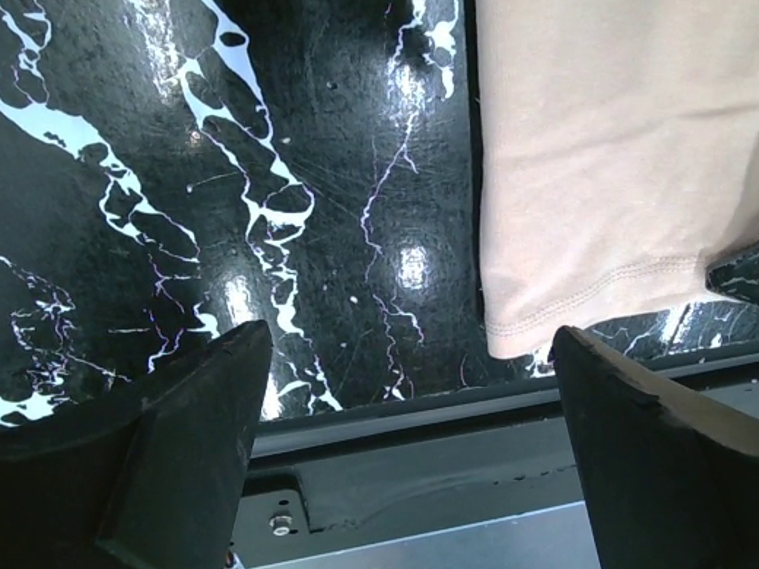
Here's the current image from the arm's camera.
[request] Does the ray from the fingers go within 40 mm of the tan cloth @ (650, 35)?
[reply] no
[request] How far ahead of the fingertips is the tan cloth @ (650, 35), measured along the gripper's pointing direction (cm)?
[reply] 11
